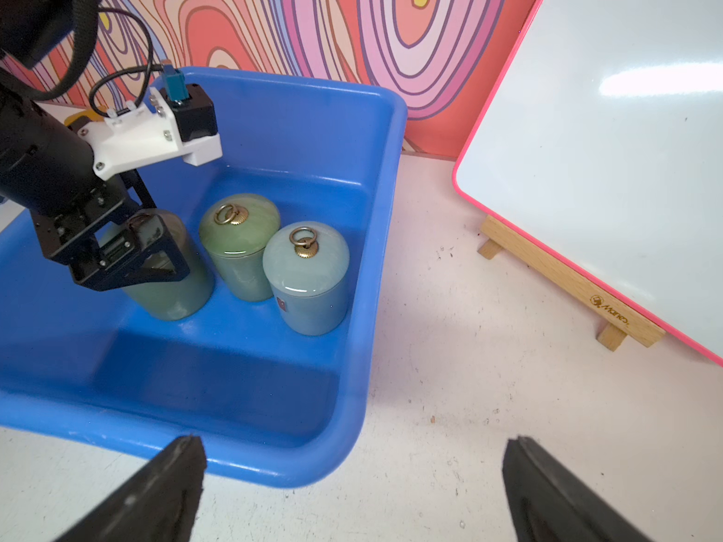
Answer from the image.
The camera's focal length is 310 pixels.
Query: Which way, right or left, is the wrong direction to pan the camera to centre the dark canister at x=175, y=294?
Result: right
Query: What sign is the green canister at x=243, y=241's horizontal offset from centre if rightward counts as positive, negative or positive?
Result: negative
Query: If this image were projected onto a see-through screen, is the dark canister at x=175, y=294 on the left or right for viewers behind the screen?
Result: right
Query: Which side of centre would the green canister at x=243, y=241 appear on in a copy of this photo wrongly mirrored left-to-right once, left or right?
Result: right
